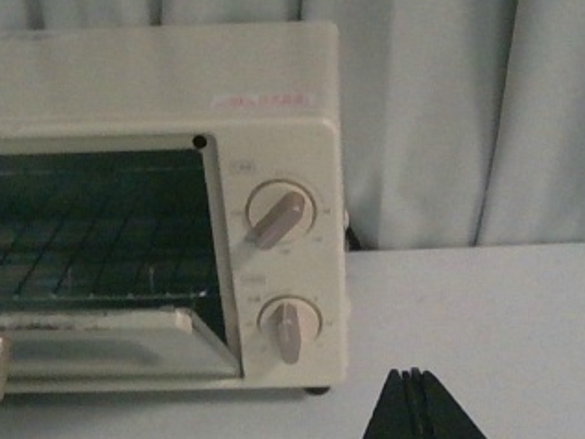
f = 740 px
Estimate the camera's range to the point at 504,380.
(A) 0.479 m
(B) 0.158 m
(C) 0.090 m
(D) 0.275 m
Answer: (A) 0.479 m
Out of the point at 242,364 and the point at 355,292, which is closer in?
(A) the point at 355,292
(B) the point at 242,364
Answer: (B) the point at 242,364
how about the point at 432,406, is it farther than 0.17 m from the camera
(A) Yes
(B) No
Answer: (B) No
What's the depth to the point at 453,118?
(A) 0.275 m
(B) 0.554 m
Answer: (B) 0.554 m
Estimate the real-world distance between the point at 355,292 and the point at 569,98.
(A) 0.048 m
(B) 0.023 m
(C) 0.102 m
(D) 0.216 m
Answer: (D) 0.216 m
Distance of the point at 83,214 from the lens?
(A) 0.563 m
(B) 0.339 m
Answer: (A) 0.563 m
